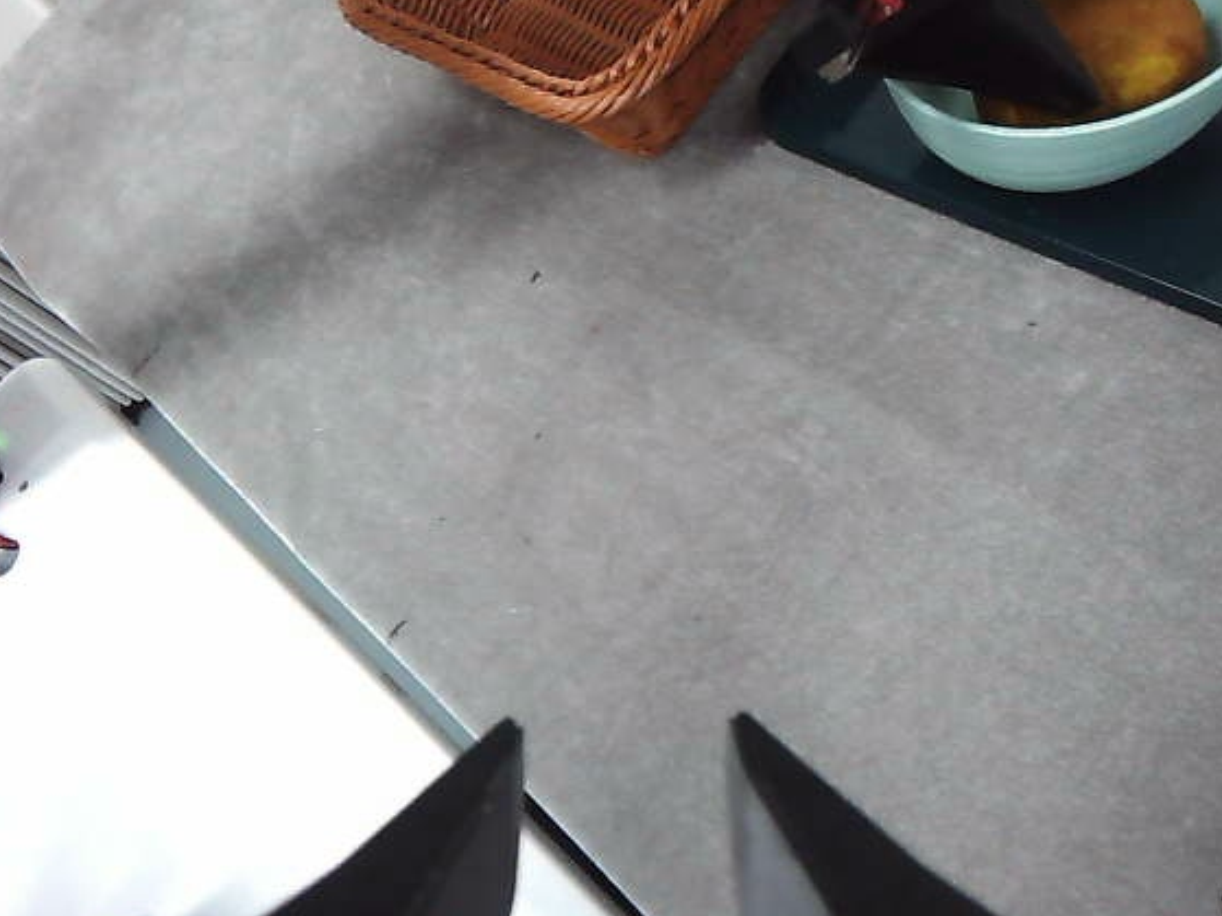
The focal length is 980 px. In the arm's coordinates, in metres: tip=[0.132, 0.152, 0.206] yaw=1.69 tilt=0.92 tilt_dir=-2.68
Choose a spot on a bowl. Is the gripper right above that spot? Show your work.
Bowl: at (1087, 147)
Going straight down, the gripper lands at: (885, 903)
Gap right in the picture ≈ 0.090 m
Gap up in the picture ≈ 0.199 m
Picture right, in the arm's axes = (cos(yaw), sin(yaw)) = (cos(1.69), sin(1.69)) = (-0.119, 0.993)
Picture up, in the arm's axes = (-sin(yaw), cos(yaw)) = (-0.993, -0.119)
Move = gap right × picture right + gap up × picture up = 0.090 × (-0.119, 0.993) + 0.199 × (-0.993, -0.119) = (-0.208, 0.066) m
Goal = tip + move = (0.132, 0.152) + (-0.208, 0.066) = (-0.076, 0.218) m
Length of the move = √((-0.208)² + 0.066²) = 0.218 m
Lined up (within 0.02 m)? 0.218 ≥ 0.02, so no
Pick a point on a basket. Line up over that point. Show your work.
Basket: at (560, 47)
Going straight down, the gripper lands at: (885, 903)
Gap right in the picture ≈ -0.098 m
Gap up in the picture ≈ 0.365 m
Picture right, in the arm's axes = (cos(yaw), sin(yaw)) = (cos(1.69), sin(1.69)) = (-0.119, 0.993)
Picture up, in the arm's axes = (-sin(yaw), cos(yaw)) = (-0.993, -0.119)
Move = gap right × picture right + gap up × picture up = -0.098 × (-0.119, 0.993) + 0.365 × (-0.993, -0.119) = (-0.351, -0.141) m
Goal = tip + move = (0.132, 0.152) + (-0.351, -0.141) = (-0.219, 0.011) m
Length of the move = √((-0.351)² + (-0.141)²) = 0.378 m
Lined up to begin with (within 0.02 m)? 0.378 ≥ 0.02, so no
